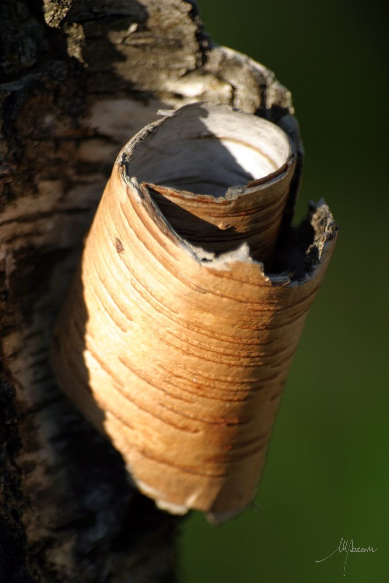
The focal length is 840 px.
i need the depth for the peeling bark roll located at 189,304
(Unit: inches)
6.0 inches.
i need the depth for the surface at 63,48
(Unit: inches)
7.0 inches.
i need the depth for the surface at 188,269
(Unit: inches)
5.9 inches.
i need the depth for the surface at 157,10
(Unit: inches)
7.2 inches.
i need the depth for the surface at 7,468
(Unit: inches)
6.9 inches.
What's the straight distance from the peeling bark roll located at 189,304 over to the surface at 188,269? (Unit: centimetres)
0.7 centimetres.
